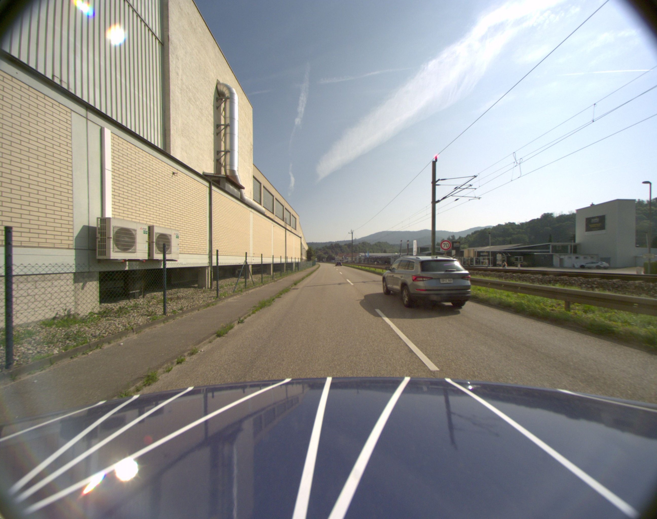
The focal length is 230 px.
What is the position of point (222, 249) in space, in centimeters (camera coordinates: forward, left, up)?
(1150, 532, 64)

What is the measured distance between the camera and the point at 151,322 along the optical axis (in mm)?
5532

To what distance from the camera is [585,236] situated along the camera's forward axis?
55.2 m

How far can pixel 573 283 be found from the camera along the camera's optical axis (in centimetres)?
976

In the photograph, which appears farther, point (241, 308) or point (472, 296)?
point (241, 308)

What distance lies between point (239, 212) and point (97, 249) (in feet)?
28.1

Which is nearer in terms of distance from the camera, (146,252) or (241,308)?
(146,252)

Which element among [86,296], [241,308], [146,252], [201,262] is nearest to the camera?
[86,296]

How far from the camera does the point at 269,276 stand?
19.9 meters

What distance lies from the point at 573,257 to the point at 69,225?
256ft

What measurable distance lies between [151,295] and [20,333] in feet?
15.5

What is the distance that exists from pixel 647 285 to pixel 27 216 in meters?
16.8

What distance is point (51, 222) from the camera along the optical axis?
15.2 ft

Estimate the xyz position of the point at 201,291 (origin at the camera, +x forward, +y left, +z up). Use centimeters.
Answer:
(1012, 565, -130)

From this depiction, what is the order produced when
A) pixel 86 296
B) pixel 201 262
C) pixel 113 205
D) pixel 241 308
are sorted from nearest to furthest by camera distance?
pixel 86 296 < pixel 113 205 < pixel 241 308 < pixel 201 262

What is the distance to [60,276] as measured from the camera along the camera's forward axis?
480 centimetres

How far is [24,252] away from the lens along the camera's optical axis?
4250mm

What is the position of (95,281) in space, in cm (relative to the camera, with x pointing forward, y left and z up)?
(547, 556, -46)

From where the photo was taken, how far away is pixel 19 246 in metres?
4.17

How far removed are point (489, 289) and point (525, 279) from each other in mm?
10339

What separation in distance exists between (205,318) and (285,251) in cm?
1842

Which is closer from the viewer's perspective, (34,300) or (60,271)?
(34,300)

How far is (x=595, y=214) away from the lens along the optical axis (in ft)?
175
